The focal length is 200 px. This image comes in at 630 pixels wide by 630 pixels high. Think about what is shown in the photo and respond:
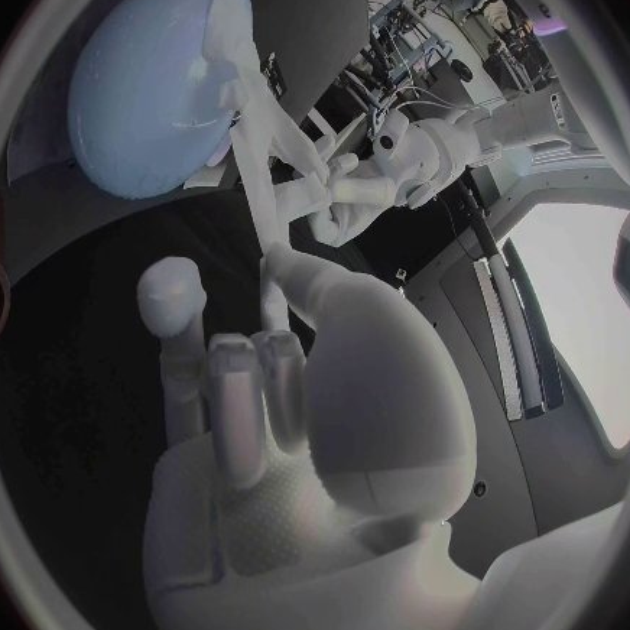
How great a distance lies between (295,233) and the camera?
4.721ft

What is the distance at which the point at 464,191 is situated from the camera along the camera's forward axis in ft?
1.552

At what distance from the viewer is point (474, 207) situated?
18.45 inches

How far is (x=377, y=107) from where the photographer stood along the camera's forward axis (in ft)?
3.020

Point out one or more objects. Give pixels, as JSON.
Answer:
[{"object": "mask", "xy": [255, 142]}, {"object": "balloon", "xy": [143, 84]}]

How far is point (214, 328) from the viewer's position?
617 mm
